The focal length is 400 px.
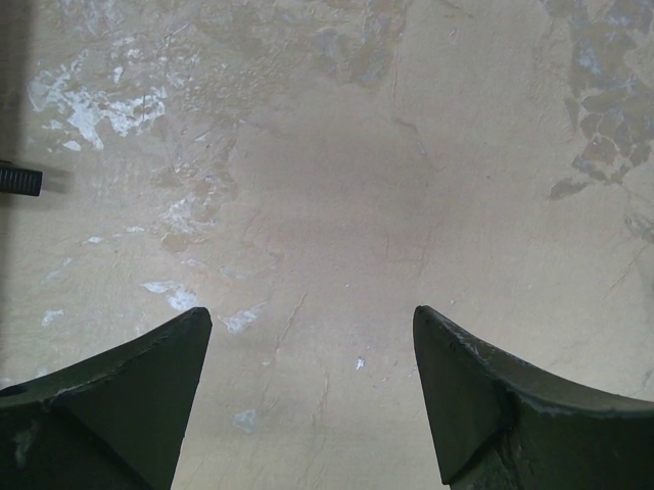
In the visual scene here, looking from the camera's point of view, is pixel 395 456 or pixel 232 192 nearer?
pixel 232 192

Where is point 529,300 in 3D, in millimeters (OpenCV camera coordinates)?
(148, 39, 297)

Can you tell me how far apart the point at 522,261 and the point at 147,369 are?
268 millimetres

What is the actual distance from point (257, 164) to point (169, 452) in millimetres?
168

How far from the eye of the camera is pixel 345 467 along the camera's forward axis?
0.286m

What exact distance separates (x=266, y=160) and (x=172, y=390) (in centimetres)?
15.9

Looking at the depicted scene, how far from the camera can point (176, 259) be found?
23.7 cm

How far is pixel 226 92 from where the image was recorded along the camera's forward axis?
0.749 feet

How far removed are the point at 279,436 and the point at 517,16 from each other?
32.3cm

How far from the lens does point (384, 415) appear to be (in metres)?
0.286

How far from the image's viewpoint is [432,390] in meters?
0.120

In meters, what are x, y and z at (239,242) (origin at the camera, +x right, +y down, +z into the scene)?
(-0.057, -0.004, 0.244)

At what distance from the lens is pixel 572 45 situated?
271 millimetres

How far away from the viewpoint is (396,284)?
271 mm

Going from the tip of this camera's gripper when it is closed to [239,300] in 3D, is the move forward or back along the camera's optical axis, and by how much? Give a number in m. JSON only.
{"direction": "forward", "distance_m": 0.101}

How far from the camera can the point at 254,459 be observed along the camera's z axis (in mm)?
270

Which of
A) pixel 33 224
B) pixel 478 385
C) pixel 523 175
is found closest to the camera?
pixel 478 385

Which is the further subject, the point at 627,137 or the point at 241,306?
the point at 627,137

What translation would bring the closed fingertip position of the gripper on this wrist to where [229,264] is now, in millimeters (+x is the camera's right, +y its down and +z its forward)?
(-55, -15, 96)

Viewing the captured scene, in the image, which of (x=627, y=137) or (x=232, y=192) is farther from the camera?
(x=627, y=137)

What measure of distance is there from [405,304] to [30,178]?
226 mm

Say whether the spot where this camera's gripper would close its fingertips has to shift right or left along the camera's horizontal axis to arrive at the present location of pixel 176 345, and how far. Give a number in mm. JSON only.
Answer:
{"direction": "left", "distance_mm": 36}

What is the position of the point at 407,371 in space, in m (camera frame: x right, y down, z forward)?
(0.054, 0.088, 0.284)

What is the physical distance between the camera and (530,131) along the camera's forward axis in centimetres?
27.4

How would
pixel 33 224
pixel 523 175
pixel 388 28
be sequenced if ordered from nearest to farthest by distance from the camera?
pixel 33 224 → pixel 388 28 → pixel 523 175

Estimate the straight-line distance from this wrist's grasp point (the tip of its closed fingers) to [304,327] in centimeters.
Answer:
11.7

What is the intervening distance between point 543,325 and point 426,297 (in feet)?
0.337
